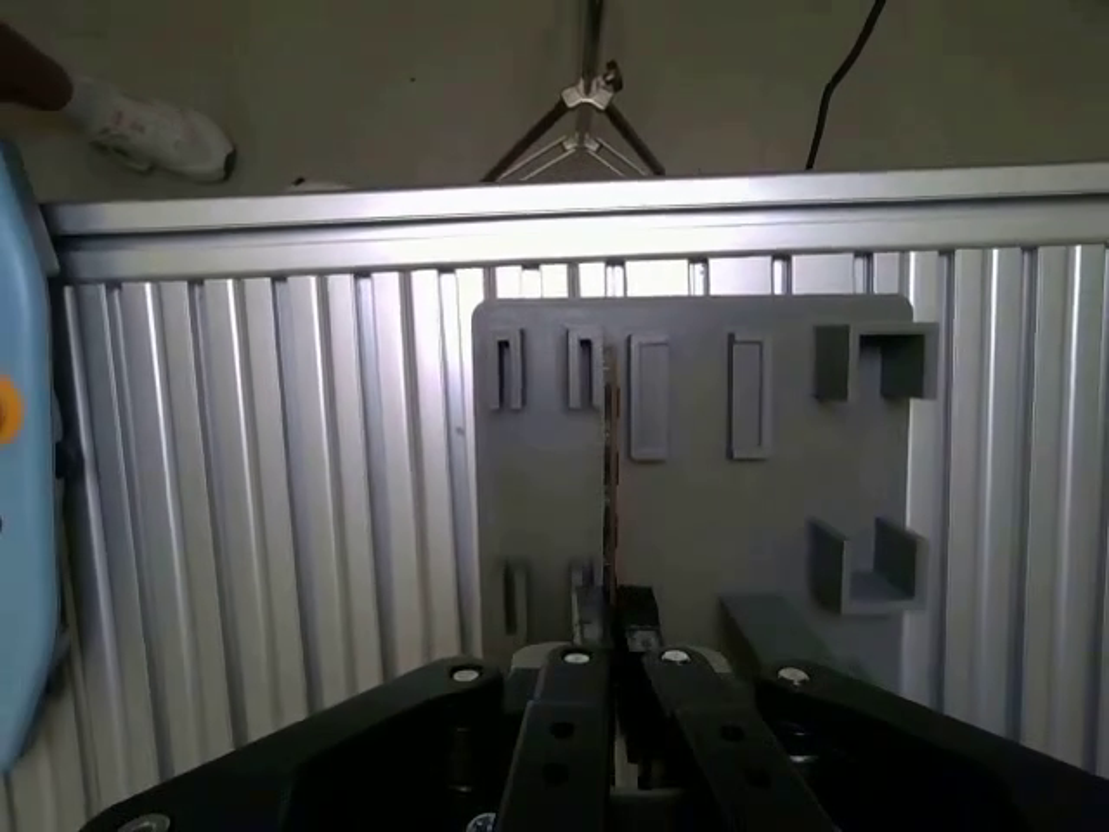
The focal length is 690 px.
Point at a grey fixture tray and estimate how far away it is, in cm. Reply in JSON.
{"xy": [765, 423], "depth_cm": 31.5}
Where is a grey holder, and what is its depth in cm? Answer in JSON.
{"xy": [849, 588], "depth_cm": 29.6}
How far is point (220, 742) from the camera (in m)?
0.34
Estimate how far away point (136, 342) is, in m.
0.33
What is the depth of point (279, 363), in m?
0.33
